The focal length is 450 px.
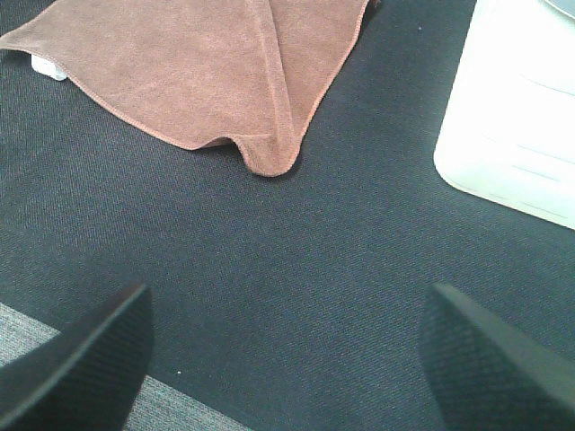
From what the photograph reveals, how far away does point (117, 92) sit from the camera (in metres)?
0.431

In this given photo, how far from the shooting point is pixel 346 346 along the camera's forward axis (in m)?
0.318

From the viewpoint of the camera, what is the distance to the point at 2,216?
1.199 feet

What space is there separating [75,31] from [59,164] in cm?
15.7

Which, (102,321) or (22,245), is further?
(22,245)

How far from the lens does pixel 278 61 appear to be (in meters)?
0.454

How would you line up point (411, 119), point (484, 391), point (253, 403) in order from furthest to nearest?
point (411, 119) → point (253, 403) → point (484, 391)

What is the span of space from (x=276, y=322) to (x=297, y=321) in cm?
1.6

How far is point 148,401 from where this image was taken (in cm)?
30.5

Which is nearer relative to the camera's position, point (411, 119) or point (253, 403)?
point (253, 403)

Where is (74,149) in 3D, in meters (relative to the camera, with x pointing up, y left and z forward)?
(0.045, 0.189, 0.402)

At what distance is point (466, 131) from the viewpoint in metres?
0.327

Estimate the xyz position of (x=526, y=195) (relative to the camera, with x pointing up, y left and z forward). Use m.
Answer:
(0.004, -0.186, 0.353)

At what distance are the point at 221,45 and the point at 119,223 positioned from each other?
0.217 meters

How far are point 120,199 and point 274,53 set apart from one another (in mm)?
211

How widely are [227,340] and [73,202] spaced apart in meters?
0.176

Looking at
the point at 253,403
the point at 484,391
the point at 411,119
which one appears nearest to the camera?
the point at 484,391

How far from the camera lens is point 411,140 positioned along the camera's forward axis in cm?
41.0

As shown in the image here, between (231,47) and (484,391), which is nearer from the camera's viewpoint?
(484,391)

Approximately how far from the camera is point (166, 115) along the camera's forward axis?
42.5cm

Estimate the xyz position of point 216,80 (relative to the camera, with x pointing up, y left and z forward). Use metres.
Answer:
(0.119, 0.071, 0.447)

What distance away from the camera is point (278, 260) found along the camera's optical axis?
0.348 metres

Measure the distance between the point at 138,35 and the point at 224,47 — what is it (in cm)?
8.9
